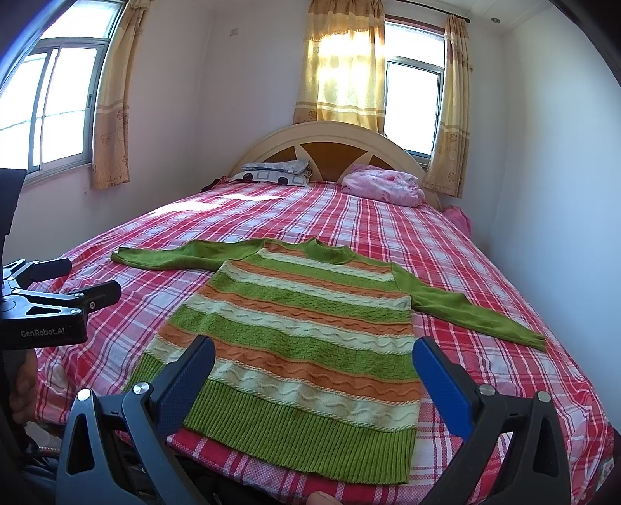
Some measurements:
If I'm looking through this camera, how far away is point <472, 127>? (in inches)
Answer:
59.6
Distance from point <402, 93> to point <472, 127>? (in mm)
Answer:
706
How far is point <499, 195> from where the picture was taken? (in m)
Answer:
1.713
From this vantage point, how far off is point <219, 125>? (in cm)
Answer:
191.2
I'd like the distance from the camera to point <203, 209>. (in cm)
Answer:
97.2
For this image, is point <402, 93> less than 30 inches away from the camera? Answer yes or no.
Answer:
No.
